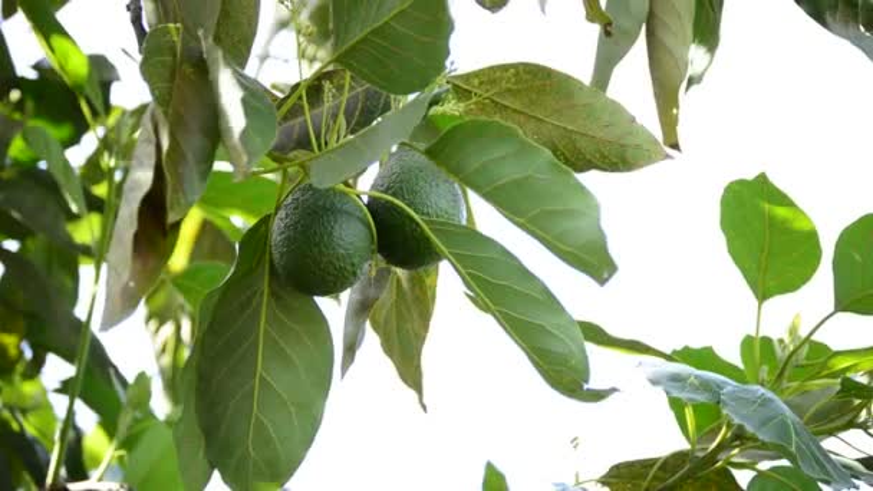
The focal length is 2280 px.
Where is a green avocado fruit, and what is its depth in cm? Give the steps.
Location: (417, 197)
Endpoints: (405, 269), (418, 152)
Size in the image = sqrt((418 - 405)^2 + (269 - 152)^2) = 118 px
True size ≈ 8.0 cm
Distance from the camera = focal length * true size / size in the image = 2280 * 8.0 / 118 = 154.6 cm
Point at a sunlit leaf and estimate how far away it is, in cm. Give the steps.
Location: (557, 115)
Endpoints: (457, 75), (664, 158)
Size in the image = sqrt((664 - 457)^2 + (158 - 75)^2) = 223 px
True size ≈ 15.6 cm
Distance from the camera = focal length * true size / size in the image = 2280 * 15.6 / 223 = 159.5 cm
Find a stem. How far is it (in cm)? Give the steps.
Location: (799, 348)
Endpoints: (773, 385), (832, 310)
Size in the image = sqrt((832 - 773)^2 + (385 - 310)^2) = 95 px
True size ≈ 7.6 cm
Distance from the camera = focal length * true size / size in the image = 2280 * 7.6 / 95 = 182.4 cm
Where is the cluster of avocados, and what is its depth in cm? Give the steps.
Location: (345, 227)
Endpoints: (273, 263), (457, 185)
Size in the image = sqrt((457 - 273)^2 + (263 - 185)^2) = 200 px
True size ≈ 13.5 cm
Distance from the camera = focal length * true size / size in the image = 2280 * 13.5 / 200 = 153.9 cm
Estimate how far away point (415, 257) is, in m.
1.548
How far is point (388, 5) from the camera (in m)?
1.436
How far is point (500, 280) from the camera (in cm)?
148.1
